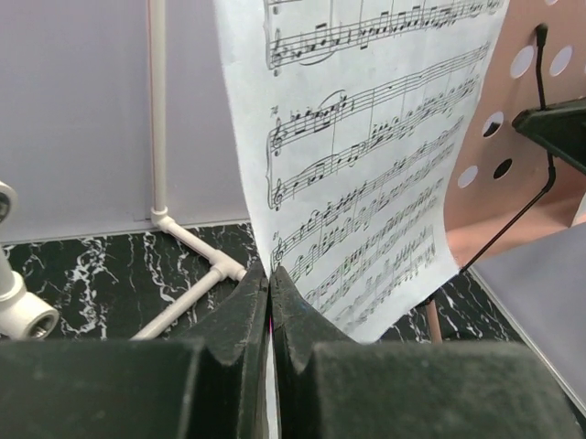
depth of the surface at <428, 120> - 20.0 cm
the surface at <303, 220> camera depth - 14.9 cm
the surface at <301, 133> depth (from camera) - 12.6 cm
extra depth of the surface at <375, 91> over the surface at <263, 20> - 5.6 cm
distance from camera to the surface at <213, 37> - 64.2 cm
